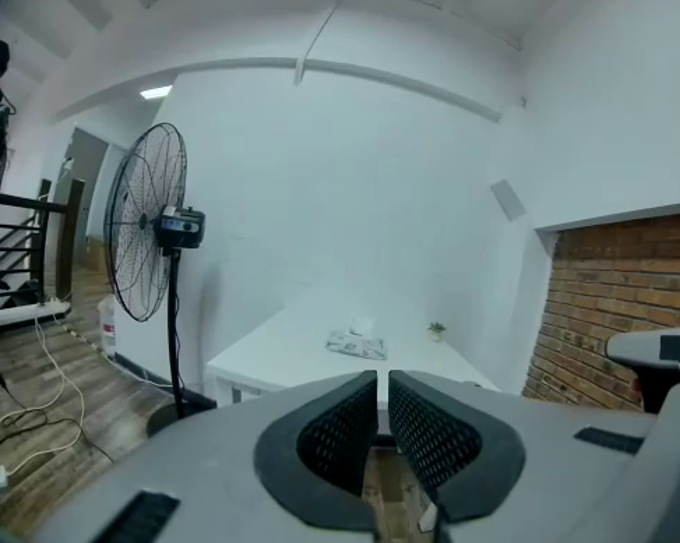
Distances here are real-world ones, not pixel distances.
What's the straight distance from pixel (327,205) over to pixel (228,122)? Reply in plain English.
Looks like 30 inches.
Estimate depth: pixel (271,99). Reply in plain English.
38 inches, roughly.
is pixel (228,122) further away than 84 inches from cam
nope
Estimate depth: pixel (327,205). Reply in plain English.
Around 38 inches.
